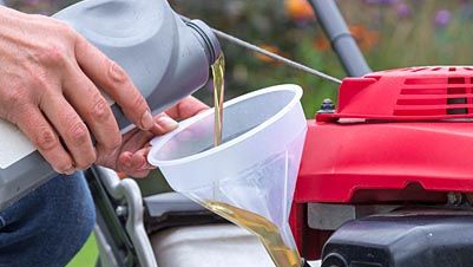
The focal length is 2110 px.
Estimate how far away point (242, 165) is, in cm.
164.6
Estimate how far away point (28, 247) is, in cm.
202.6
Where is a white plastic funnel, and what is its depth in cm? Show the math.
Pixel: (240, 155)
Opposite edges: (162, 173), (303, 141)
Size in the image = √((303 − 162)² + (173 − 141)²) = 145 px
Actual size ≈ 11.5 cm
Depth = focal length × actual size ÷ size in the image = 2110 × 11.5 ÷ 145 = 167.3 cm
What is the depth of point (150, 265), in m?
1.979
